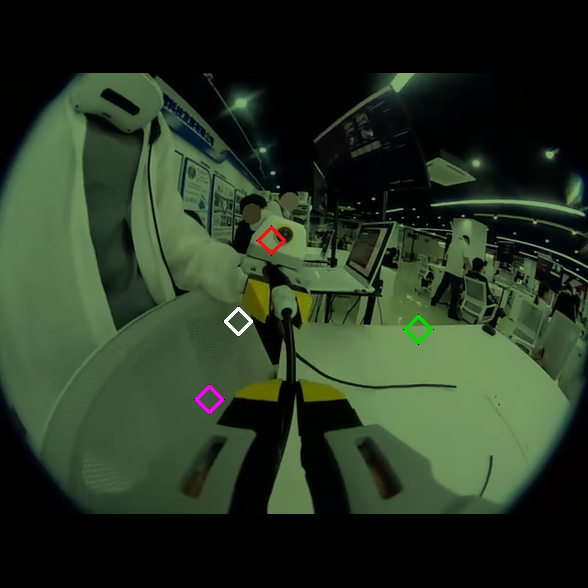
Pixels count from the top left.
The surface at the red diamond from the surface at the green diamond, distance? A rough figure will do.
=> My estimate is 72 centimetres.
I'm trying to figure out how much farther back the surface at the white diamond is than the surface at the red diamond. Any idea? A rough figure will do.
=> Something like 12 centimetres.
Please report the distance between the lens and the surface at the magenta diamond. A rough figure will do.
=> The surface at the magenta diamond sits about 24 centimetres away.
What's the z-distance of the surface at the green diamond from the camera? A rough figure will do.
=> Somewhere near 67 centimetres.
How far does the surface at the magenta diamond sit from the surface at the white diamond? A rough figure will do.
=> Around 17 centimetres, point to point.
